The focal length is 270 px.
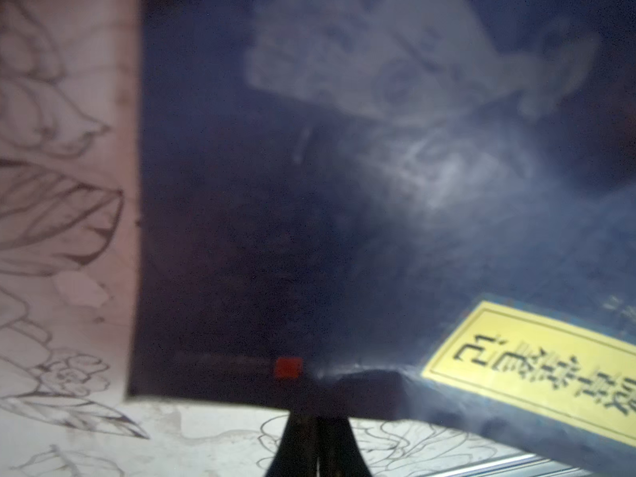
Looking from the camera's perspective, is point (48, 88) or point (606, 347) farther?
point (606, 347)

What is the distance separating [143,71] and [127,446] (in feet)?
0.441

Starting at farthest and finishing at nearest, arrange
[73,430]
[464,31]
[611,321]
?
[73,430] > [611,321] > [464,31]

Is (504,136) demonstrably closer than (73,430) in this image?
Yes

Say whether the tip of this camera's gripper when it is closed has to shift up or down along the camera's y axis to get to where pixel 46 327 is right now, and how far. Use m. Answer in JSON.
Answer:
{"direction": "up", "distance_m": 0.026}

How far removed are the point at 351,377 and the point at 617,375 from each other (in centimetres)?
7.6

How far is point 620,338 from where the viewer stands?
7.1 cm

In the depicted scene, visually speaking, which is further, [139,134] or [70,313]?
[70,313]

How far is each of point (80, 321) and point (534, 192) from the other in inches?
4.49

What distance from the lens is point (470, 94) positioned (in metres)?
0.048

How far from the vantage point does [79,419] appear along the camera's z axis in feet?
0.321

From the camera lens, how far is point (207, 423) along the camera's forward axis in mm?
108

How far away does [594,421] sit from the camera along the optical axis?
0.264 ft

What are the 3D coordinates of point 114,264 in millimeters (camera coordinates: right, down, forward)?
(-49, 6, 65)

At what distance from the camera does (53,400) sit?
0.090 m

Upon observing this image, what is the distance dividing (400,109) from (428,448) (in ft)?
0.534

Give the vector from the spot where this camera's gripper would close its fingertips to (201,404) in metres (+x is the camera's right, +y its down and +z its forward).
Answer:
(-0.044, 0.009, 0.004)

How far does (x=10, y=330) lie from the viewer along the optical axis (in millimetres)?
72

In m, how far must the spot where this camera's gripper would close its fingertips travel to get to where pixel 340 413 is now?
0.019

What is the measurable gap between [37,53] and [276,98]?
0.039 meters

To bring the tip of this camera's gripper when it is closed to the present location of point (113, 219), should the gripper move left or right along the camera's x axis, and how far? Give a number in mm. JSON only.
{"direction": "left", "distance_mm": 45}

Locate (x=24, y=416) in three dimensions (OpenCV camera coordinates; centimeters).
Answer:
(-10.1, 5.7, 9.3)

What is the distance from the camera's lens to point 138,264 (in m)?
0.066

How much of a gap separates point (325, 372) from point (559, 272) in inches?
2.86

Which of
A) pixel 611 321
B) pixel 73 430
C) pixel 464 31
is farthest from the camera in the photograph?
pixel 73 430

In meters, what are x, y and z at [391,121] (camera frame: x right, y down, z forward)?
(0.014, -0.021, 0.050)

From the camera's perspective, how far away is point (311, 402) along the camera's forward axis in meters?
0.080
